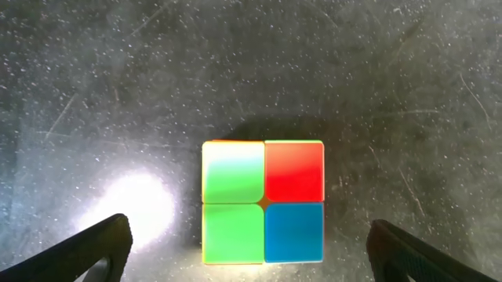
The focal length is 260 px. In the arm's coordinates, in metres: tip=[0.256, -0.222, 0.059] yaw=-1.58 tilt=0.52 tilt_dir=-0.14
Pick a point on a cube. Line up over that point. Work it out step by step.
Cube: pixel (263, 201)
Spot straight below the gripper: (250, 220)
Offset right in the picture ≈ 0.005 m
Offset up in the picture ≈ 0.007 m
Picture right, in the arm's axes = (cos(yaw), sin(yaw)) = (cos(-1.58), sin(-1.58)) = (-0.009, -1.000)
Picture up, in the arm's axes = (-sin(yaw), cos(yaw)) = (1.000, -0.009)
Move = offset right × picture right + offset up × picture up = 0.005 × (-0.009, -1.000) + 0.007 × (1.000, -0.009) = (0.007, -0.005) m
Goal = tip + move = (0.256, -0.222) + (0.007, -0.005) = (0.263, -0.227) m
Length of the move = √(0.007² + (-0.005)²) = 0.009 m
Lined up to begin with (within 0.02 m)? 0.009 < 0.02, so yes
